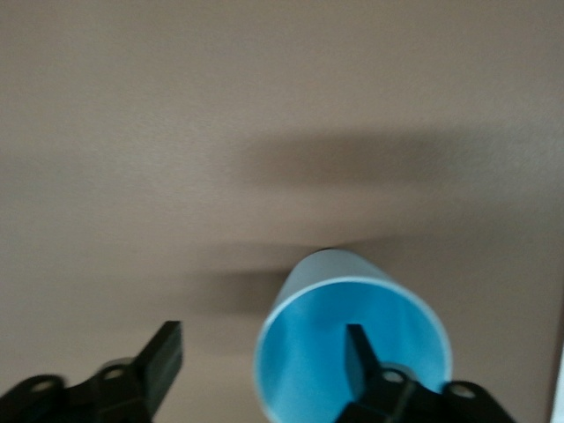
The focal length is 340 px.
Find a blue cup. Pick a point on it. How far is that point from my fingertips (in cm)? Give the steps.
Where the fingertips would meet: at (263, 344), depth ≈ 16.4 cm
Blue cup: at (333, 290), depth ≈ 21.3 cm
Ahead = object depth - fingertip depth = 21.3 - 16.4 = 4.9 cm
Right of the fingertips ≈ 4.1 cm
Down from the fingertips ≈ -1.5 cm
Distance = sqrt(ahead^2 + right^2 + down^2) = sqrt(4.9^2 + 4.1^2 + (-1.5)^2) = 6.6 cm
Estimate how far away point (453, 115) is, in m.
0.195
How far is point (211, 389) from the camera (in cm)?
22.9
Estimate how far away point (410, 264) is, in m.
0.210
